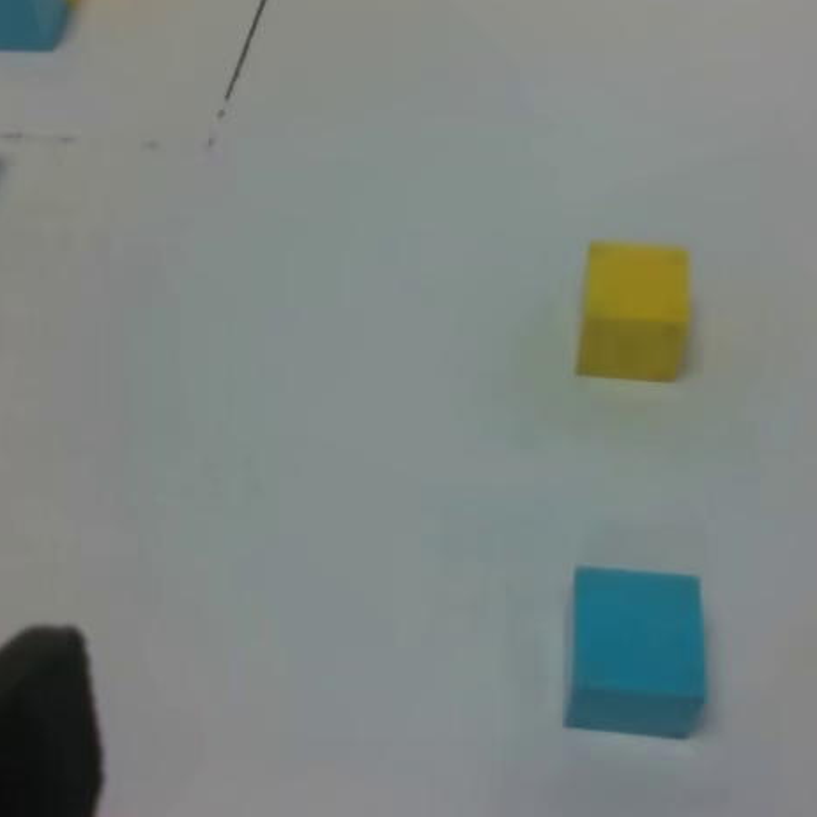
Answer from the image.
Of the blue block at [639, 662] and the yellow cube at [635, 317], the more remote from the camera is the yellow cube.
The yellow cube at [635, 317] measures 3.9 cm across.
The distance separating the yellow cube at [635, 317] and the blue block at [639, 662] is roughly 14.1 cm.
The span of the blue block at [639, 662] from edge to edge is 3.9 cm.
